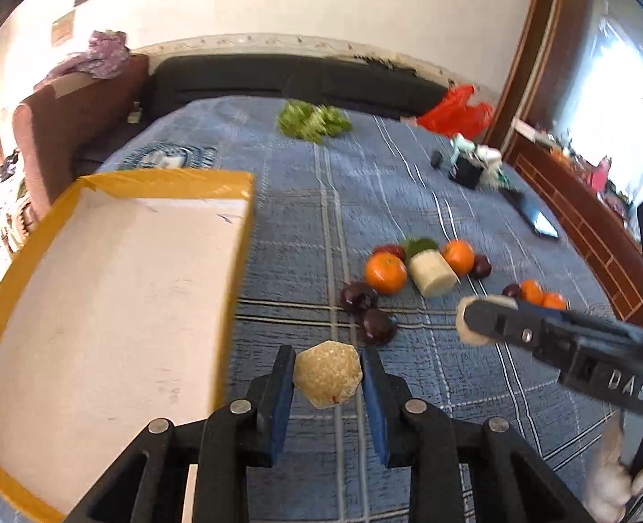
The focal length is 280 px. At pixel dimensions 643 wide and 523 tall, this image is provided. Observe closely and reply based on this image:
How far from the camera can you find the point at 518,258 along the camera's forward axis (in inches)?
11.66

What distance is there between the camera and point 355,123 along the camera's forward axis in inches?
22.59

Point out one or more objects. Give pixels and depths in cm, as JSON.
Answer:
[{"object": "yellow-rimmed box", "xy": [105, 302], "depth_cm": 17.5}]

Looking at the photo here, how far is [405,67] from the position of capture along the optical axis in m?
1.339

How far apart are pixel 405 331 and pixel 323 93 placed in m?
1.442

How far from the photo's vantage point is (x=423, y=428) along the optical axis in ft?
0.209

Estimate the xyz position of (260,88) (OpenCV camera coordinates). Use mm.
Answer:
(-330, -931, 1246)

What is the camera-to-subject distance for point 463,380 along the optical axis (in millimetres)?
183

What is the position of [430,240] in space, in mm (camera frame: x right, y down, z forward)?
(107, -21, 257)

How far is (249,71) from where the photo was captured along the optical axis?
1204mm

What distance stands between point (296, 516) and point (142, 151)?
0.490 m

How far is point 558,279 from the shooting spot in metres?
0.302

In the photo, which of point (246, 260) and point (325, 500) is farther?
point (246, 260)

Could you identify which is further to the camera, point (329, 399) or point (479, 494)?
point (329, 399)

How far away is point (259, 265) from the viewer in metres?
0.237

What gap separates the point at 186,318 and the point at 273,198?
177mm

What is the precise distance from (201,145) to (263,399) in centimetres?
42.4

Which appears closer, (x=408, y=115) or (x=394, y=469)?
(x=394, y=469)
